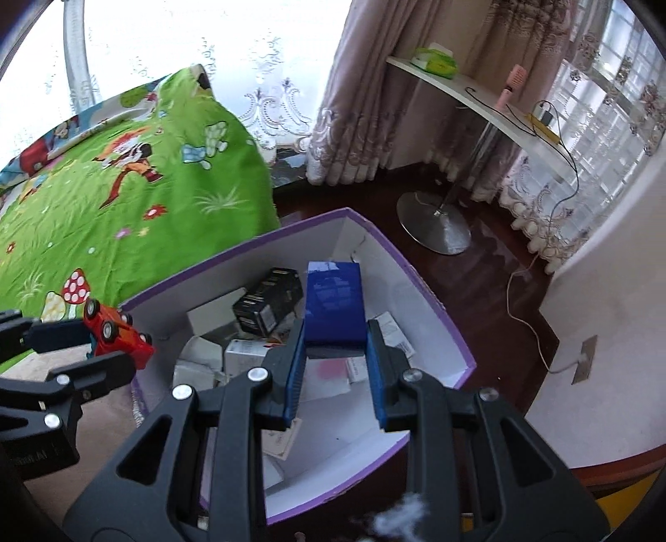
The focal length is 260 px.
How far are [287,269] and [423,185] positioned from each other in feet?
4.338

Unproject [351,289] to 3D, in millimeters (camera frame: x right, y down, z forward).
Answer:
(7, 13, 119)

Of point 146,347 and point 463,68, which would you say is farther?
point 463,68

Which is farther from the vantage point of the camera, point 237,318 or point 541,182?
point 541,182

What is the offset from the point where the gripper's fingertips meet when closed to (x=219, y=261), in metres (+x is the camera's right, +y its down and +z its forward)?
(-0.122, -0.036, 0.117)

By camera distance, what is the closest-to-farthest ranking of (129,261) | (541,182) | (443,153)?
1. (129,261)
2. (541,182)
3. (443,153)

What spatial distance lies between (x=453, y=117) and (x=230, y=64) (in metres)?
1.153

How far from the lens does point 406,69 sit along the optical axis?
2.054ft

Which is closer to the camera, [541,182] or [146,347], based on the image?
[146,347]

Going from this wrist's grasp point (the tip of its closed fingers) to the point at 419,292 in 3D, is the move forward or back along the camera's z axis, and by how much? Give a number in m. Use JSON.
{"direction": "forward", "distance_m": 0.146}

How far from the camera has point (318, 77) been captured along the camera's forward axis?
0.824m

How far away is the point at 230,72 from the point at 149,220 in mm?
678

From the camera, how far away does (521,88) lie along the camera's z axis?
0.730 metres

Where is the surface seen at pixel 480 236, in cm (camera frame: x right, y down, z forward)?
(79.7, -13.4, 126.5)

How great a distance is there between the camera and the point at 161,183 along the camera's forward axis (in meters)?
0.295

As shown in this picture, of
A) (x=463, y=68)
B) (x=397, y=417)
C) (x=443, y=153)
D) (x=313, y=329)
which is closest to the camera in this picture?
(x=397, y=417)

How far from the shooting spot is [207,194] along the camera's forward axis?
290 mm

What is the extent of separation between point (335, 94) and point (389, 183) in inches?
26.68

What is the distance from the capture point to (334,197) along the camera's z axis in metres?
1.197

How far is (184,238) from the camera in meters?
0.253

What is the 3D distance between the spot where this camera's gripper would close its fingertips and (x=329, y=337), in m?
0.023

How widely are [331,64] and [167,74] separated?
0.581m

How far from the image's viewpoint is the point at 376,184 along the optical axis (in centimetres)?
132.5

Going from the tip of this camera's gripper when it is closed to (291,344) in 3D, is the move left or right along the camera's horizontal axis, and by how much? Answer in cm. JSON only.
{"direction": "left", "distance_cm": 1.9}

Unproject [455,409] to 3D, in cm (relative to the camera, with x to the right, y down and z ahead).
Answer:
(3.8, 4.8, 6.6)

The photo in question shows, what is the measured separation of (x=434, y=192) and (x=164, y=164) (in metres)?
1.394

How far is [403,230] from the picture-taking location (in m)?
1.174
